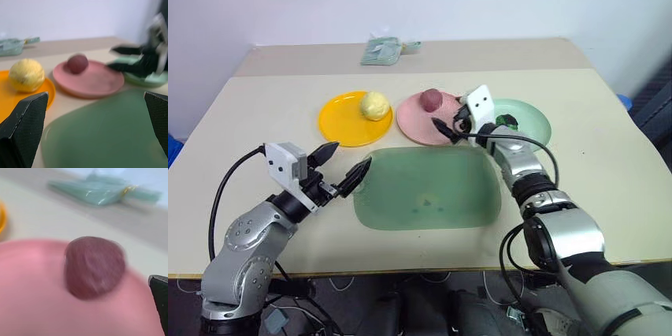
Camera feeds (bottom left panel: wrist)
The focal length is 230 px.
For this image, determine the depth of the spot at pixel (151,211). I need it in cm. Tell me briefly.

The spot at pixel (151,211) sits 48.6 centimeters from the camera.

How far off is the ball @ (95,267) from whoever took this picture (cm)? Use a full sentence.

Relative to the camera, the ball @ (95,267) sits at a depth of 19.9 centimeters.

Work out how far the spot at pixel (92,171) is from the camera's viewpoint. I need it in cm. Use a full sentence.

Along the camera's viewing axis, the spot at pixel (92,171) is 58.2 centimeters out.

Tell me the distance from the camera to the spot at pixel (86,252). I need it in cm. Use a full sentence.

The estimated depth of the spot at pixel (86,252) from the camera is 20.3 centimeters.

